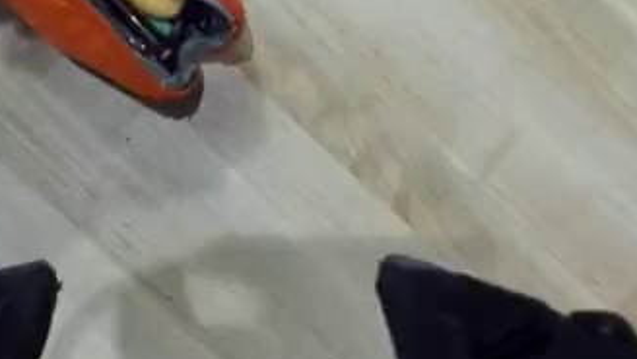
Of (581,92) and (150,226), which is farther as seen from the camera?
(581,92)

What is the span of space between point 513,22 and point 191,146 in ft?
0.69

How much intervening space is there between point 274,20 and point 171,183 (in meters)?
0.12

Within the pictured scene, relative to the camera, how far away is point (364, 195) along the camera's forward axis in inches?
17.26

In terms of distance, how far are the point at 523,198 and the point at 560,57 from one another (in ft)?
0.29

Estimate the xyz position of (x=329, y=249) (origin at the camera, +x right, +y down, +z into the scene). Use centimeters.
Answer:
(0.6, 4.2, 43.3)

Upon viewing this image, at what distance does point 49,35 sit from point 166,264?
146 millimetres

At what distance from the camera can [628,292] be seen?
1.521 ft

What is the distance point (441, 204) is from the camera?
1.465 ft

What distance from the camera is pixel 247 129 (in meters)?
0.43

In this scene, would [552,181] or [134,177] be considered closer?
[134,177]

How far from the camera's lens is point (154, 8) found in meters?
0.39

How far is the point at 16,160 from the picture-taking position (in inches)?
15.87

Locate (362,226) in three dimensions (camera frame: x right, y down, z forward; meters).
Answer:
(0.025, 0.028, 0.437)

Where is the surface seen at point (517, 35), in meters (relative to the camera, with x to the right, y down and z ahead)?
(0.118, -0.086, 0.461)

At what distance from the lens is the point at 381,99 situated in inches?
17.48

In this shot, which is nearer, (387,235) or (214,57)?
(214,57)

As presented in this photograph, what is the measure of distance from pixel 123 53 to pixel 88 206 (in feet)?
0.34

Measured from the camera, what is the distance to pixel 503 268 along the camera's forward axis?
45.1 centimetres

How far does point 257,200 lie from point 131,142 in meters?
0.08

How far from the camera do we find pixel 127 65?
361 millimetres
